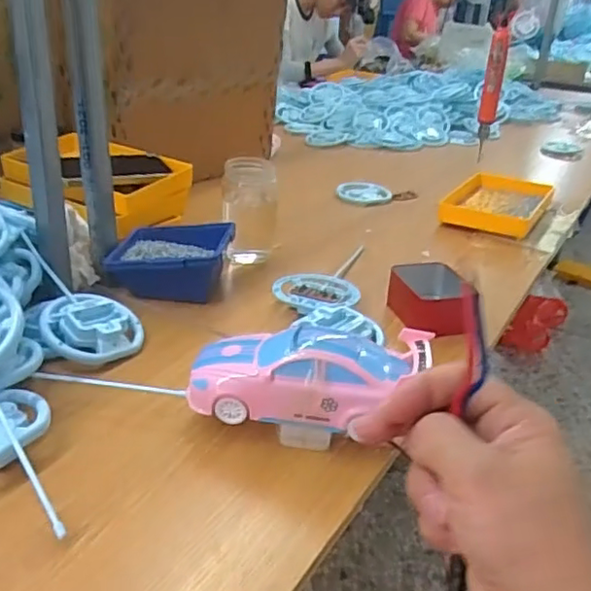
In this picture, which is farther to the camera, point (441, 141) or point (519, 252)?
point (441, 141)

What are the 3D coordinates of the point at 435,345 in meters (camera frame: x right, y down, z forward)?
(0.165, 0.059, 0.736)

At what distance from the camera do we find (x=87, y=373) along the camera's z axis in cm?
63.3

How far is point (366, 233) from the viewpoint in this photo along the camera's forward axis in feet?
3.33

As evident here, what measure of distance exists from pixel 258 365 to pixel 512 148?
1.56m

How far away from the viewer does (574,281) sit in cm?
244.7

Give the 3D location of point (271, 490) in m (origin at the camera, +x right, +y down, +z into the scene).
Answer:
(-0.019, 0.157, 0.507)

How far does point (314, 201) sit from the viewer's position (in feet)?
3.70

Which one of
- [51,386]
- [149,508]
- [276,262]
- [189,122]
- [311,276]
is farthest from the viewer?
[189,122]

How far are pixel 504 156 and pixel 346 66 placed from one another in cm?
69.5

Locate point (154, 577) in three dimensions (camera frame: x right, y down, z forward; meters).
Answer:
(-0.097, 0.193, 0.429)

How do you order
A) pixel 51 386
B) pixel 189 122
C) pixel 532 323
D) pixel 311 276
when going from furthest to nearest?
pixel 532 323 → pixel 189 122 → pixel 311 276 → pixel 51 386

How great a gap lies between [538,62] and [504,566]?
96.54 inches

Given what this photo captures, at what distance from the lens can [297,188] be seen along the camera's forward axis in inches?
46.81

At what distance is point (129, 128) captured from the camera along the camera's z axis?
3.484ft

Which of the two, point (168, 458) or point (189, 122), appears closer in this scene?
point (168, 458)

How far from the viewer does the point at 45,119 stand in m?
0.65

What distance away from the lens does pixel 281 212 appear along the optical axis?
3.492 feet

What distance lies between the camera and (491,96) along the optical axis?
1.13 meters

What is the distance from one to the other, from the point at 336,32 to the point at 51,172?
6.670 feet

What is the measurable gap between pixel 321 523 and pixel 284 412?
9.4 centimetres

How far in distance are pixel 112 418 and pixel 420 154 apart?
1116 millimetres

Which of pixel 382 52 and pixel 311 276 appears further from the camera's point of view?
pixel 382 52
